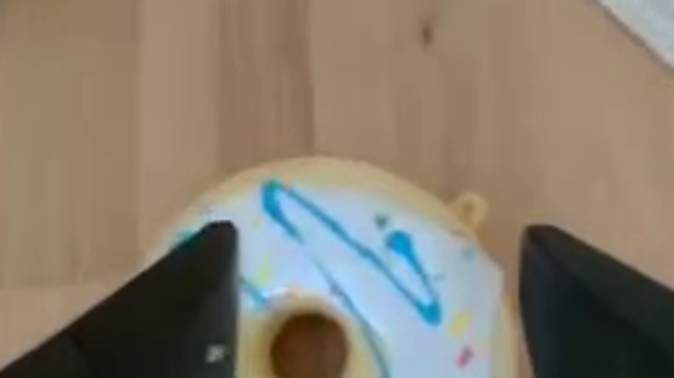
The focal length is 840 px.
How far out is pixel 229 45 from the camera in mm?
217

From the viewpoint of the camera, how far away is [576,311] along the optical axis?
0.090 metres

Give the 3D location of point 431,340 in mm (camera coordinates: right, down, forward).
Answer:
(18, 29, 166)

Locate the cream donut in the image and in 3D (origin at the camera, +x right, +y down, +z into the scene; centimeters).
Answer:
[335, 371], at (0.0, 3.6, 17.2)

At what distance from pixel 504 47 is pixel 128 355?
150mm

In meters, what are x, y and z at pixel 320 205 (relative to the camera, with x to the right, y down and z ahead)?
(-0.004, 0.003, 0.174)

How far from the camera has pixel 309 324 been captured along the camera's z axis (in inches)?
6.95

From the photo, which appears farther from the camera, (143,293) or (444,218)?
(444,218)

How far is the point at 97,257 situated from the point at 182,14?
0.068 m

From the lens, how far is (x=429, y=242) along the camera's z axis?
17.0cm

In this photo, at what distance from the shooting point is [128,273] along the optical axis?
21.3 centimetres

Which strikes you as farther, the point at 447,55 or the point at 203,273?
the point at 447,55

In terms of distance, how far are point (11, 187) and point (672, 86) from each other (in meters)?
0.168

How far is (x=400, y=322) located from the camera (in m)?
0.167

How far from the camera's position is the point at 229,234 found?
0.334 ft

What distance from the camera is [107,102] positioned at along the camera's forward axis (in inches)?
8.76

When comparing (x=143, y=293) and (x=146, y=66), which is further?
(x=146, y=66)

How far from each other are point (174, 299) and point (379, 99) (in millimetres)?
131
